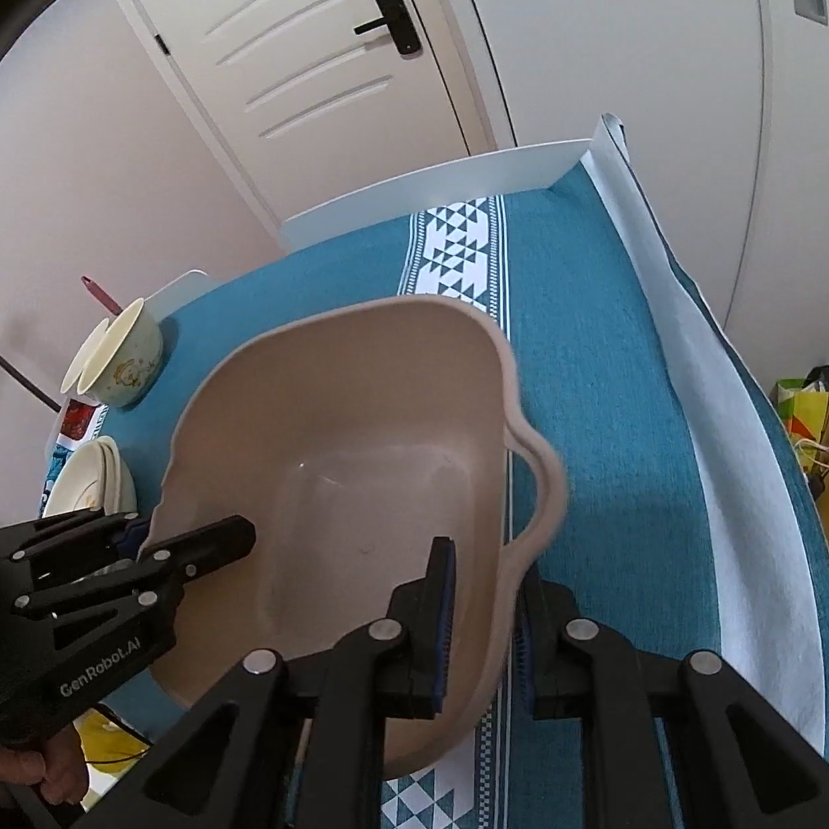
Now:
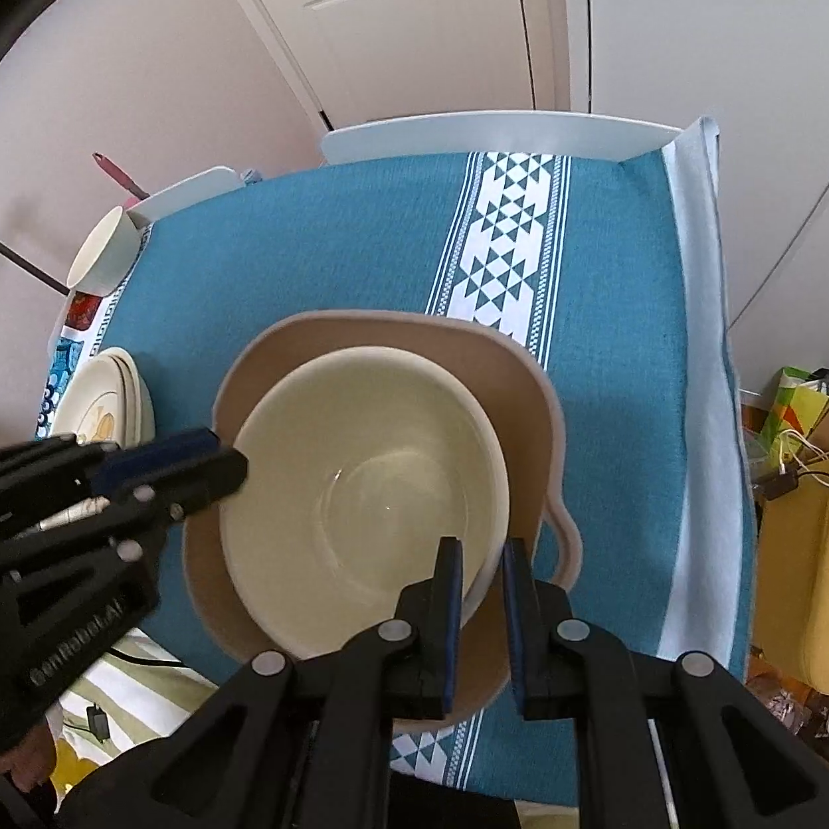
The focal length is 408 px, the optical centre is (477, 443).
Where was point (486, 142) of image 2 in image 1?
[425, 200]
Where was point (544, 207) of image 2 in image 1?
[485, 239]
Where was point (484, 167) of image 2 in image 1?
[426, 222]
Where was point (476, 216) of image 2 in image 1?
[424, 261]
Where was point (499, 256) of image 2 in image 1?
[449, 286]
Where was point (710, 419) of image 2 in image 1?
[689, 349]
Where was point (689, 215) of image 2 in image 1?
[616, 197]
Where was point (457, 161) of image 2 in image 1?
[401, 223]
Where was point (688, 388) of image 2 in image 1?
[662, 345]
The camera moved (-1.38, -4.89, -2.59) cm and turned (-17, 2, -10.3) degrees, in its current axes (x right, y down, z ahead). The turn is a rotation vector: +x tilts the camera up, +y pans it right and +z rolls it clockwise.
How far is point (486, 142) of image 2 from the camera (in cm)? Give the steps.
Same point in image 1: (425, 200)
Lens distortion: too large to triangulate
Depth ≈ 22.7 cm
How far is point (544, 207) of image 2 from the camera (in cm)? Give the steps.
Same point in image 1: (485, 239)
Lens distortion: too large to triangulate
Depth ≈ 21.7 cm
